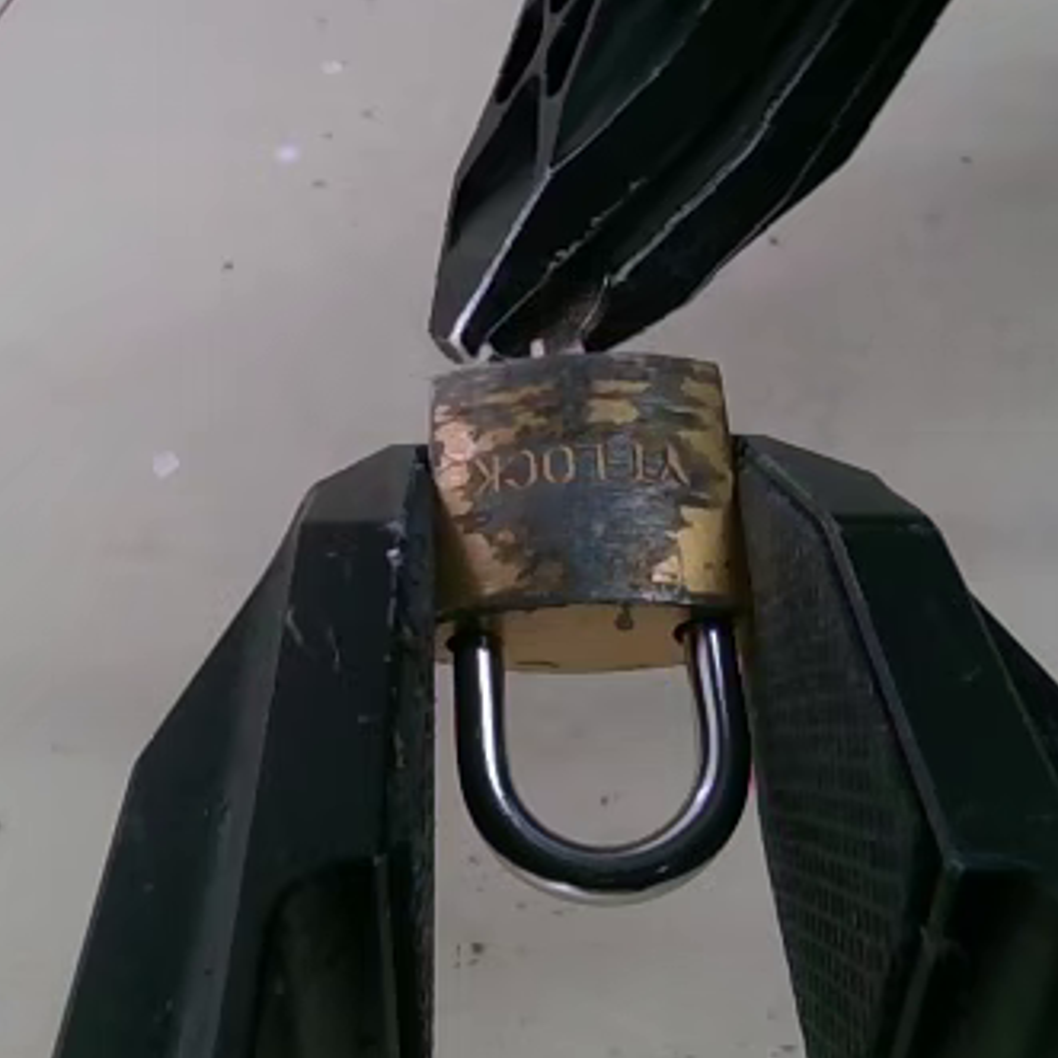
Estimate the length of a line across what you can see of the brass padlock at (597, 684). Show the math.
Real span: about 3.9 cm
Opposite edges: (578, 357), (610, 900)
Apparent span = sqrt((610 - 578)^2 + (900 - 357)^2) = 544 px
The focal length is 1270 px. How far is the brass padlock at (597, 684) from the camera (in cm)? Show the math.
Distance = focal length * real span / apparent span = 1270 * 3.9 / 544 = 9.1 cm
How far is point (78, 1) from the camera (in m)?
0.347
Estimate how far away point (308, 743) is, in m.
0.064
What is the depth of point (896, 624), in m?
0.069
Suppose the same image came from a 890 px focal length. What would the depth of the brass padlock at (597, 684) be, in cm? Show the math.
Distance = focal length * real span / apparent span = 890 * 3.9 / 544 = 6.4 cm
